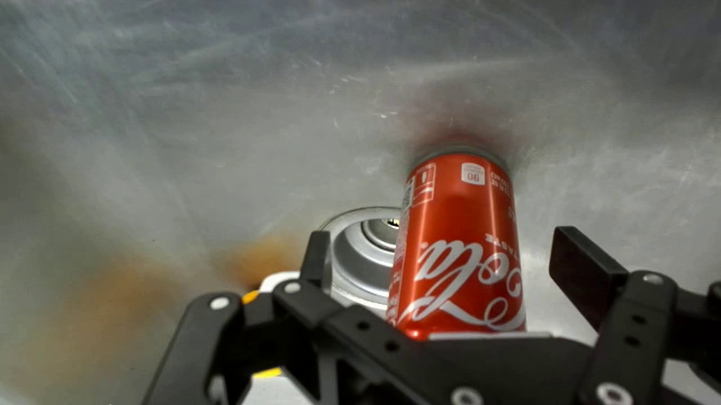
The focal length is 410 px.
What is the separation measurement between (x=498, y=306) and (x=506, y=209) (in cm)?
5.3

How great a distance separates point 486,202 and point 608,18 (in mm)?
84

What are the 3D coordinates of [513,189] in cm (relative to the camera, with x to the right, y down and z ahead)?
(8.0, -0.5, 22.0)

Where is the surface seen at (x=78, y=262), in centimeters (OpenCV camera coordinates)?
(-16.5, 3.8, 23.7)

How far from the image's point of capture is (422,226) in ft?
0.592

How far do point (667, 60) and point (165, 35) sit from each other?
0.681 feet

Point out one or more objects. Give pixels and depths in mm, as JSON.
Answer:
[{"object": "red can", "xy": [459, 248], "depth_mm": 166}, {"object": "drain", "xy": [366, 256], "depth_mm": 330}]

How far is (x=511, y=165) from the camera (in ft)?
0.685

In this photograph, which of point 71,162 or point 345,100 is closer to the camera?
point 345,100

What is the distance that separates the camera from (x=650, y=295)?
3.91 inches

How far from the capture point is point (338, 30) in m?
0.171

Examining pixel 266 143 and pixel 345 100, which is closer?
pixel 345 100

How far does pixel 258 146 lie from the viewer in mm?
224

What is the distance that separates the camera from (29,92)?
198mm

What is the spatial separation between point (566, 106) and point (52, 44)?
0.234 m

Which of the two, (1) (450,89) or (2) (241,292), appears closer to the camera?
(1) (450,89)

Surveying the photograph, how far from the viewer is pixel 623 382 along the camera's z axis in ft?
0.233

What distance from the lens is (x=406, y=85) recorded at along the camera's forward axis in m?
0.185
